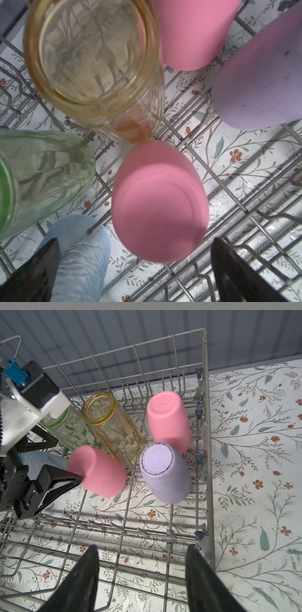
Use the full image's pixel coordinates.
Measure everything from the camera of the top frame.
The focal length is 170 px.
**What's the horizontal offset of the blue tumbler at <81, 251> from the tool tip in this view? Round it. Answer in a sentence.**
For the fingers to line up with the blue tumbler at <81, 251>, the hand should shift 5cm left.

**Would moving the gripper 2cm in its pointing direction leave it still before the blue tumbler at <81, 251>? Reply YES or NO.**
YES

